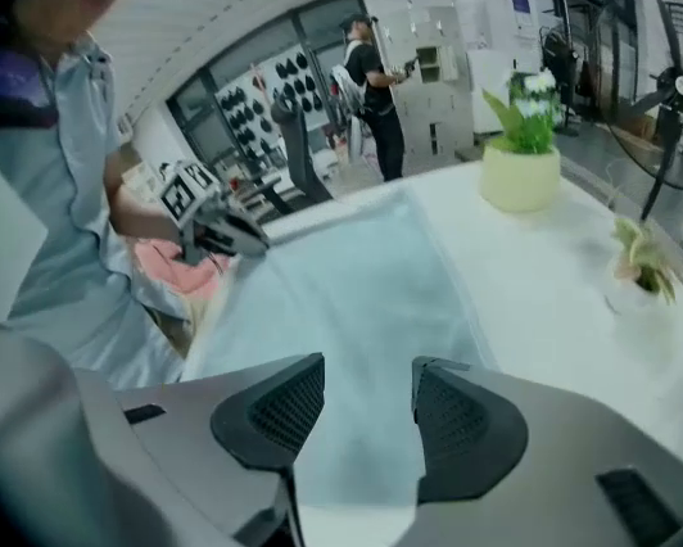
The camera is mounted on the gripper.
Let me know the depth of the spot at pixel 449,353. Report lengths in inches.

From the look of it, the spot at pixel 449,353 is 5.6 inches from the camera.

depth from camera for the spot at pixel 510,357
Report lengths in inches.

The spot at pixel 510,357 is at a depth of 4.5 inches.

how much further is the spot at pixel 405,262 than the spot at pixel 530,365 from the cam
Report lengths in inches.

The depth gap between the spot at pixel 530,365 and the farther spot at pixel 405,262 is 4.6 inches.

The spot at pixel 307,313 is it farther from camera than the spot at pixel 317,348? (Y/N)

Y

